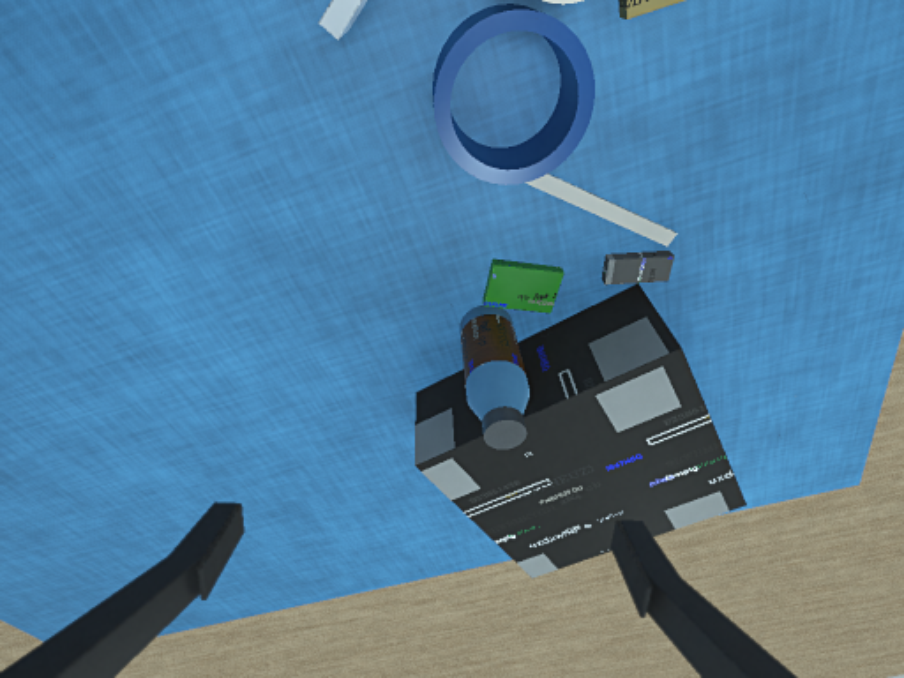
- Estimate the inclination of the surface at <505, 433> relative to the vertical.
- approximately 90 degrees
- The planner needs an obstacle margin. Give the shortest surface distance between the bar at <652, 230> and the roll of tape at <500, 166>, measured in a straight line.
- approximately 1 centimeter
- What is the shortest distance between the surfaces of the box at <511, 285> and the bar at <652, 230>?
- approximately 5 centimeters
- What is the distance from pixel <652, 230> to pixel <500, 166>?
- approximately 15 centimeters
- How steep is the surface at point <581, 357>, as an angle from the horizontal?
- approximately 90 degrees
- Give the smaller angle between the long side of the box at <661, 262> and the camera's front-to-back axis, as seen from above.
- approximately 89 degrees
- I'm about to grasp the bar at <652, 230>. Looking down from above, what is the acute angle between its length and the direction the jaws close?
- approximately 21 degrees
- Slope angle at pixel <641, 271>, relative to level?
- approximately 0 degrees
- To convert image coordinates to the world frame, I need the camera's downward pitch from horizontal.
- approximately 53 degrees
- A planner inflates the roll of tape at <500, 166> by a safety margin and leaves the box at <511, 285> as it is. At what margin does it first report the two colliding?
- approximately 8 centimeters
